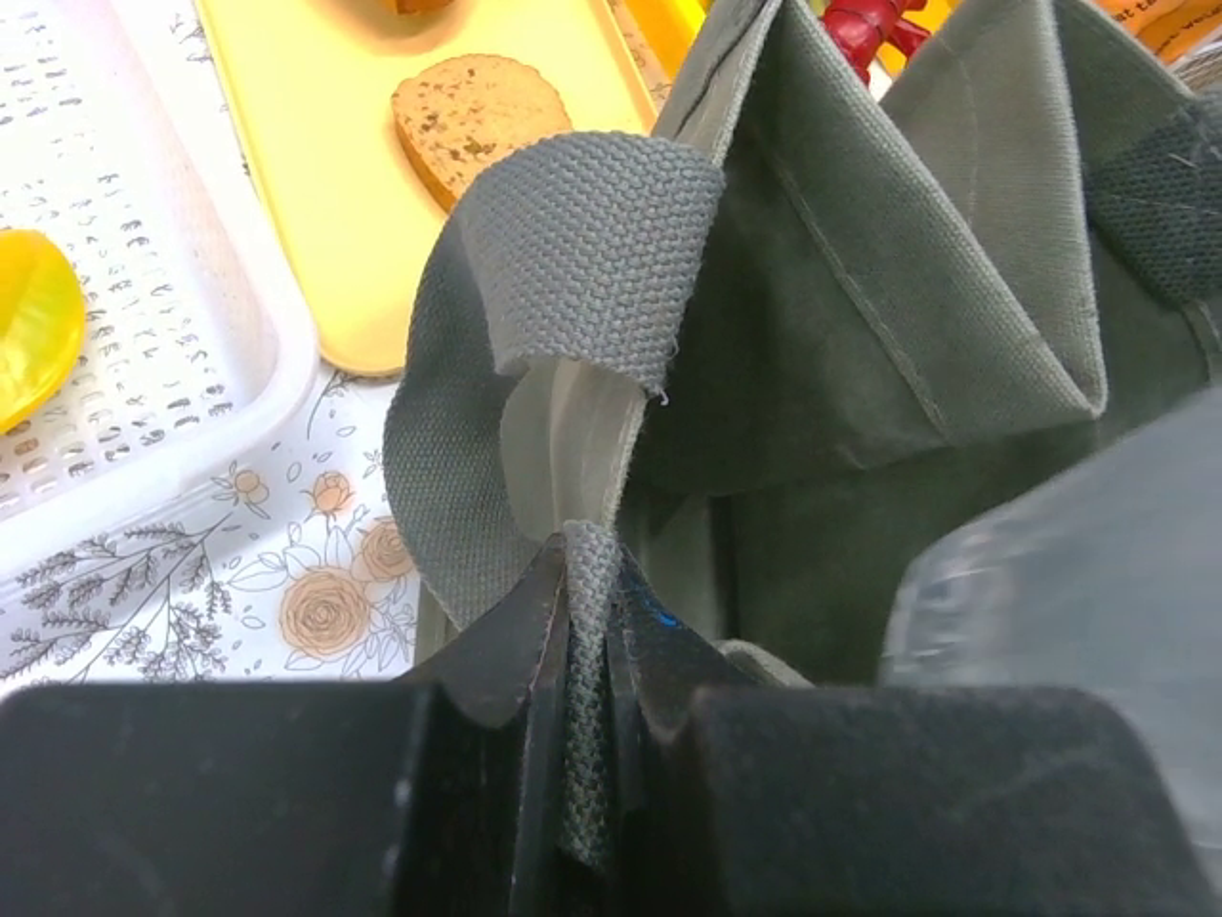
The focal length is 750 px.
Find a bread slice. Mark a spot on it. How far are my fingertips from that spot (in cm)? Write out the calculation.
Where the fingertips would meet: pixel (589, 556), depth: about 14.9 cm
Bread slice: pixel (472, 109), depth: about 39.2 cm
Forward = object depth - fingertip depth = 39.2 - 14.9 = 24.3 cm
Right of the fingertips: about -6.4 cm
Down from the fingertips: about -20.5 cm
Distance = sqrt(forward^2 + right^2 + down^2) = sqrt(24.3^2 + (-6.4)^2 + (-20.5)^2) = 32.4 cm
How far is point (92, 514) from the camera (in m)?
0.237
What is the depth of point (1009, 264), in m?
0.174
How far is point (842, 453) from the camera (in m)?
0.212
